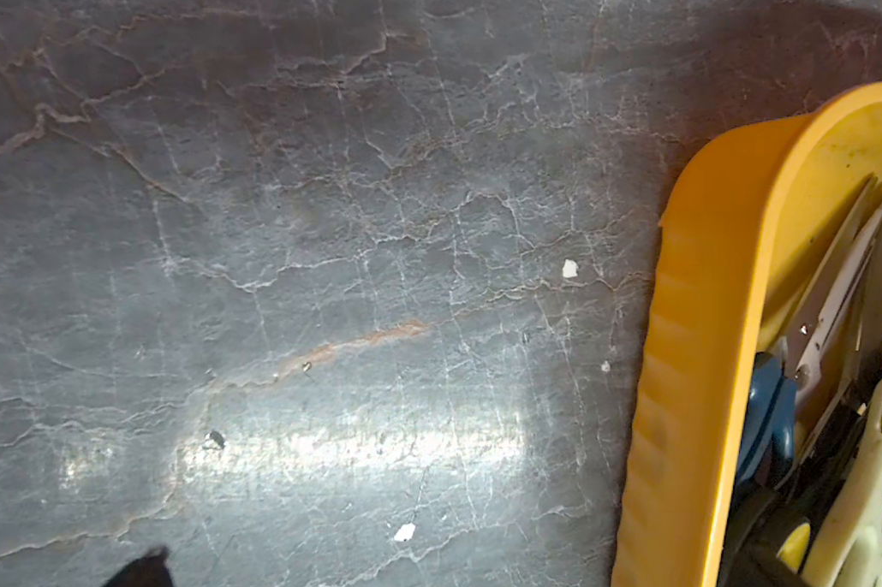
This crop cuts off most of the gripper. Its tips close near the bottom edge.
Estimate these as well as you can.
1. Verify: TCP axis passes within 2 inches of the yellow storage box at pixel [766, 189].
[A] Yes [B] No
[B] No
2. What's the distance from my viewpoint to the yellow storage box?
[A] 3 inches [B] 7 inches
[B] 7 inches
